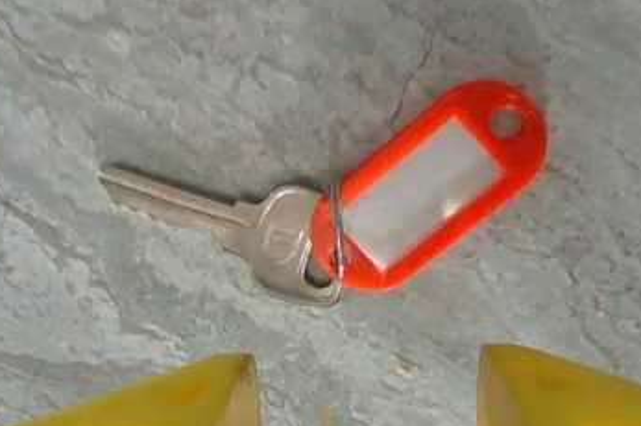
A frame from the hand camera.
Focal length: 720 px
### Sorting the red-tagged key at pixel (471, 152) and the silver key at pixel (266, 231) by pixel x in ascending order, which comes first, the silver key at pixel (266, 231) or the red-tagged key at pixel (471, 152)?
the silver key

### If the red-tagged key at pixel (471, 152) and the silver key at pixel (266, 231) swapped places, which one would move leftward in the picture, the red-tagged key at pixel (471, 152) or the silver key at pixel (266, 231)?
the red-tagged key

